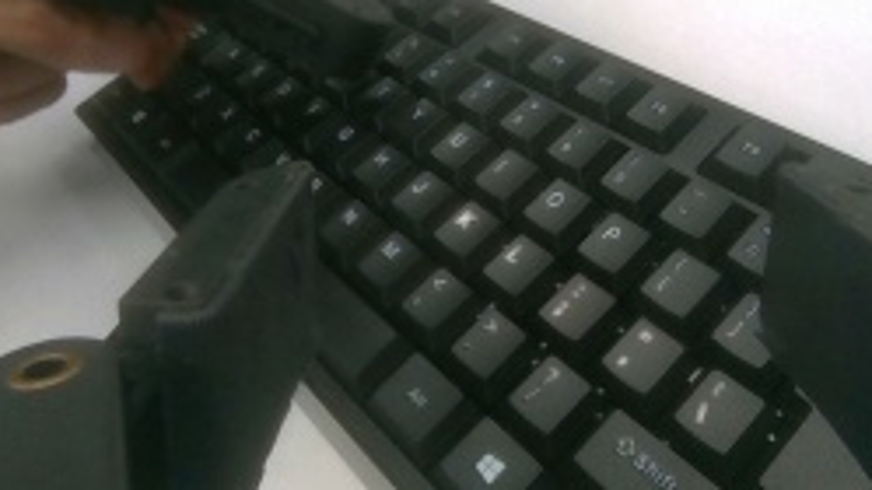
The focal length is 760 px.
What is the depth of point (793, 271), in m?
0.092
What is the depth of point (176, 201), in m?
0.241
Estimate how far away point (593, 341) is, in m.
0.167
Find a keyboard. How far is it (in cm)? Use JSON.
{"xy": [548, 376], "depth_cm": 16.4}
